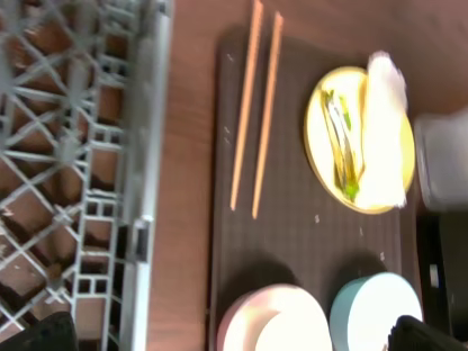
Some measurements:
Prompt: If the goal is to move the gripper toward the yellow plate located at column 345, row 78, is the correct sideways direction left or right?
Response: right

Prompt: Straight-line check: does the tray located at column 313, row 245 lie more than 20 centimeters from the fingertips? Return a boolean.
Response: true

Prompt: Measured from the camera's view, what's the offset of the tray located at column 313, row 245 from the light blue bowl located at column 380, row 293 in left/right, up/down and forward/back?
Response: 8.7 centimeters left, 6.0 centimeters up, 1.3 centimeters back

Prompt: Vertically in the image, from the yellow plate located at column 345, row 78 to the light blue bowl located at column 380, row 293: up or down?
Response: down

